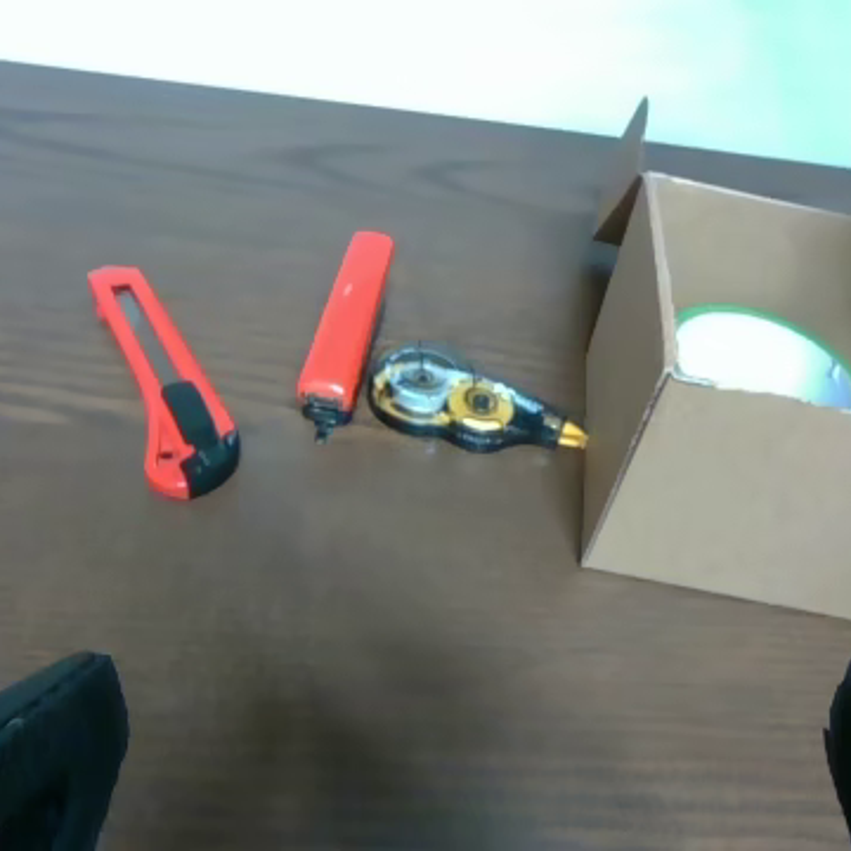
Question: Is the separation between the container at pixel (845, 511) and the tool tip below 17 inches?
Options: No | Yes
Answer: Yes

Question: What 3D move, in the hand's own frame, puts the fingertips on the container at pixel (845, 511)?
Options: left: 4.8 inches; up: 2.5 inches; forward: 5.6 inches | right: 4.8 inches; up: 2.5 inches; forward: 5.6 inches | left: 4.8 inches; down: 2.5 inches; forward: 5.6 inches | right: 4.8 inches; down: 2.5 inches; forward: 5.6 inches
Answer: right: 4.8 inches; down: 2.5 inches; forward: 5.6 inches

